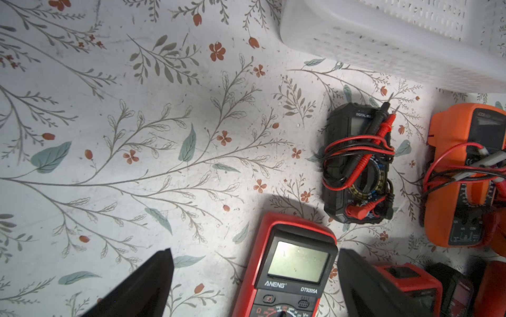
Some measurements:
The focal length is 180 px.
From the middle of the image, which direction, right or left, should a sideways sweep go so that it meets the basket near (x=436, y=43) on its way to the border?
right
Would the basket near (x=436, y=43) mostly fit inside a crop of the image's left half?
no
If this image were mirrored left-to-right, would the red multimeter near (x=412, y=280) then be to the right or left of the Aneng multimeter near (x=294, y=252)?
left
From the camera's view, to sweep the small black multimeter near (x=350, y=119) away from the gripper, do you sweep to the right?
yes
